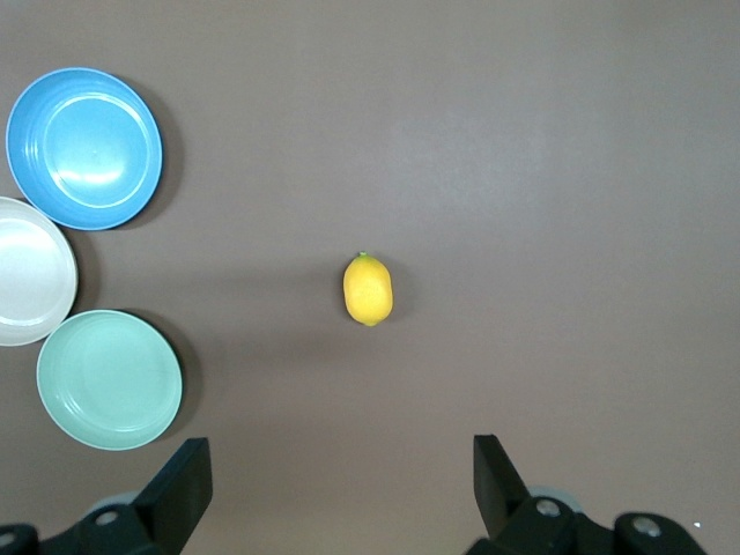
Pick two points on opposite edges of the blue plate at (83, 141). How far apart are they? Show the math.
Real size ≈ 19.9 cm
Opposite edges: (83, 68), (83, 229)
Size in pixels = 229 − 68 = 161 px
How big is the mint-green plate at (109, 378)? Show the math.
Real size ≈ 19.5 cm
Opposite edges: (58, 328), (161, 431)
Size in pixels = √((161 − 58)² + (431 − 328)²) = 146 px
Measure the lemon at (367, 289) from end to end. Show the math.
Real size ≈ 9.3 cm
Opposite edges: (363, 251), (372, 324)
Size in pixels = √((372 − 363)² + (324 − 251)²) = 74 px
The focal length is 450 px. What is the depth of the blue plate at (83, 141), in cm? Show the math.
Distance = focal length × real size / size in pixels = 450 × 19.9 / 161 = 55.6 cm
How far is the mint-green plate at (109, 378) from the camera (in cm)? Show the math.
Distance = focal length × real size / size in pixels = 450 × 19.5 / 146 = 60.1 cm
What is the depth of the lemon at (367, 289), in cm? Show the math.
Distance = focal length × real size / size in pixels = 450 × 9.3 / 74 = 56.6 cm
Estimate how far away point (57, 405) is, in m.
0.611
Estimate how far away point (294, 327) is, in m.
0.605
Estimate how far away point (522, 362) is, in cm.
60.1
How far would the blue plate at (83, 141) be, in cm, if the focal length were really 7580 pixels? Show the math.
Distance = focal length × real size / size in pixels = 7580 × 19.9 / 161 = 936.9 cm
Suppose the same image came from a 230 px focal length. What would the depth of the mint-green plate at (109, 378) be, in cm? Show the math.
Distance = focal length × real size / size in pixels = 230 × 19.5 / 146 = 30.7 cm
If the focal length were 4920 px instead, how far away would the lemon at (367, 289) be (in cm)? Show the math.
Distance = focal length × real size / size in pixels = 4920 × 9.3 / 74 = 618.3 cm
